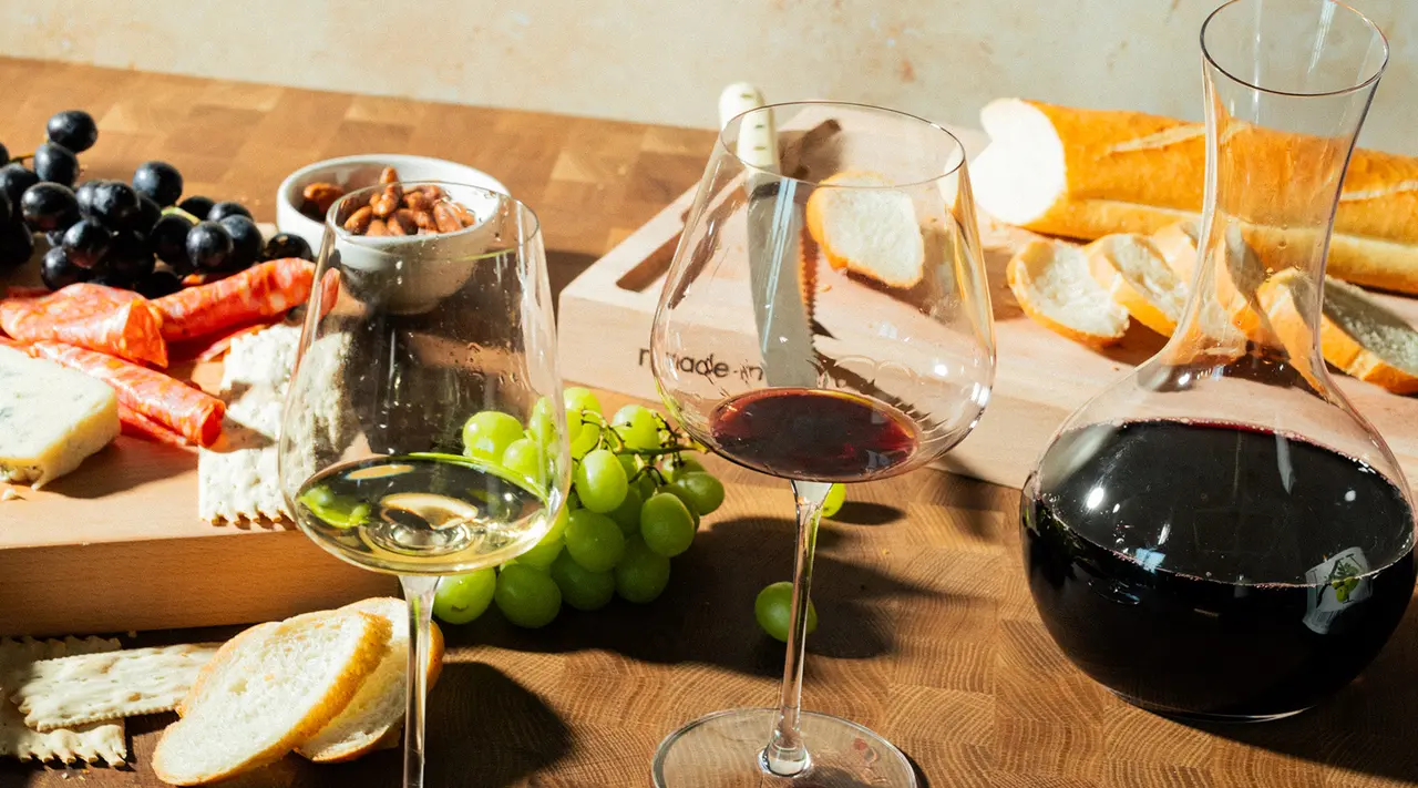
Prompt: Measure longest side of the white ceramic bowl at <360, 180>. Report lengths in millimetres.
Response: About 114 mm

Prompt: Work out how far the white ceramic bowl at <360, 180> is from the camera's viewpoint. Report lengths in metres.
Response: About 1.110 m

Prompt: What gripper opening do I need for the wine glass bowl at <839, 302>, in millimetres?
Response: About 118 mm

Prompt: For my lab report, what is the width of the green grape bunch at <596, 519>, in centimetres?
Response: About 11.9 cm

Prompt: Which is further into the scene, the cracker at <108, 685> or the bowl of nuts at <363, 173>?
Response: The bowl of nuts

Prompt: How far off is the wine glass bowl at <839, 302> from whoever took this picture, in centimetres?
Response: About 68.1 cm

